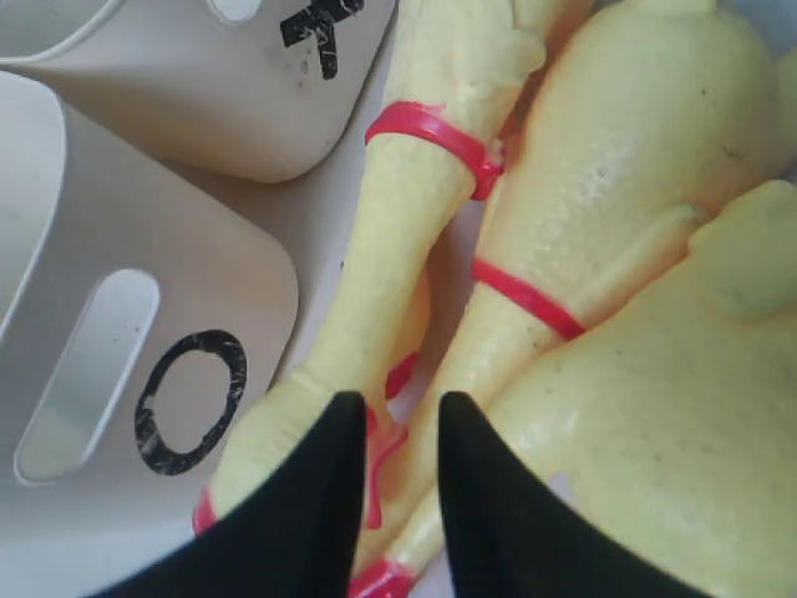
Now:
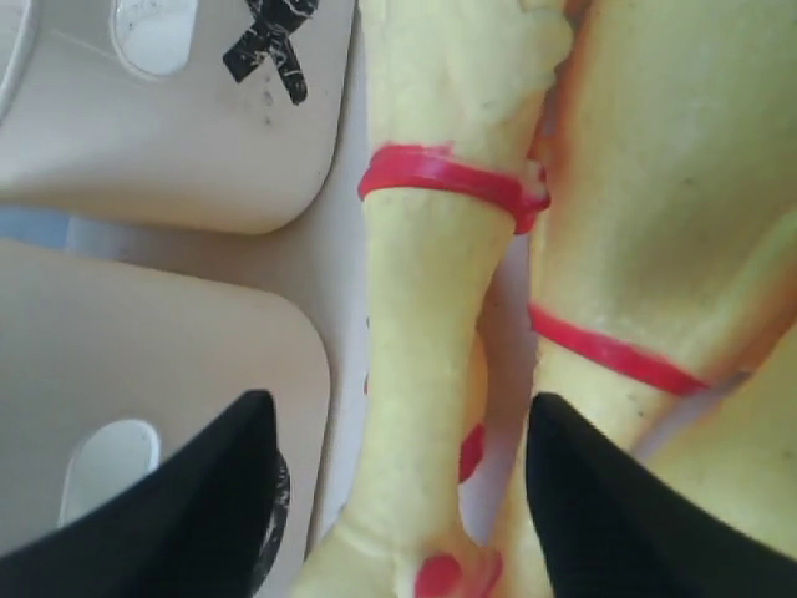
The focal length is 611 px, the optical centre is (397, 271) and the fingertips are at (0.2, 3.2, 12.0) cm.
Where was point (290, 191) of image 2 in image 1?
[301, 149]
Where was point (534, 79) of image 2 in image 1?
[510, 75]
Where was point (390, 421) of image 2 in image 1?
[350, 301]
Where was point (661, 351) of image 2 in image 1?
[558, 298]
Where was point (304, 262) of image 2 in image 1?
[297, 213]
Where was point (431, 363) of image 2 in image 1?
[390, 268]
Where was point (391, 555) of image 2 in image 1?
[329, 393]
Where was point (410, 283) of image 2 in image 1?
[389, 204]
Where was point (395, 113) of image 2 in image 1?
[408, 79]
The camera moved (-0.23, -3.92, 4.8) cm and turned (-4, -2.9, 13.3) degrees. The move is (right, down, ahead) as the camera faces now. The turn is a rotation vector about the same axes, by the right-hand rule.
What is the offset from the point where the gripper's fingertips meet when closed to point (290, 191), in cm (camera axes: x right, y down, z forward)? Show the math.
Match in image 1: (301, 149)
Lens distortion: small
With the camera's turn undone = (301, 149) rotated by (4, 2.9, -13.3) degrees = (300, 128)
Parallax in y = 128 - 191 = -63 px
Pixels from centre = 128 - 271 = -143 px
Depth = (focal length * move down - pixels from centre * move ahead) / parallax = (611 * (-3.92) - (-143) * 4.8) / (-63) = (-2395.12 - (-686.4)) / (-63) = -1708.72 / (-63) = 27.1 cm
Right of the camera = (x - centre x) * depth / focal length = (290 - 397) * 27.1 / 611 = -4.7 cm
Down from the camera = (y - centre y) * depth / focal length = (191 - 271) * 27.1 / 611 = -3.5 cm
Offset = (right, down, depth) - fingertips = (-4.7, -3.5, 27.1) - (0.2, 3.2, 12.0) = (-4.9, -6.7, 15.1) cm
Is that point where the fingertips would close? no
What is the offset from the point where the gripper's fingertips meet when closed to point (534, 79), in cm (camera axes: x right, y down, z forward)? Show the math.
Match in image 1: (510, 75)
Lens distortion: small
With the camera's turn undone = (510, 75) rotated by (4, 2.9, -13.3) degrees = (490, 0)
Parallax in y = 0 - 79 = -79 px
Pixels from centre = 0 - 271 = -271 px
Depth = (focal length * move down - pixels from centre * move ahead) / parallax = (611 * (-3.92) - (-271) * 4.8) / (-79) = (-2395.12 - (-1300.8)) / (-79) = -1094.32 / (-79) = 13.9 cm
Right of the camera = (x - centre x) * depth / focal length = (534 - 397) * 13.9 / 611 = 3.1 cm
Down from the camera = (y - centre y) * depth / focal length = (79 - 271) * 13.9 / 611 = -4.4 cm
Offset = (right, down, depth) - fingertips = (3.1, -4.4, 13.9) - (0.2, 3.2, 12.0) = (2.9, -7.6, 1.9) cm
Is that point where the fingertips would close? no
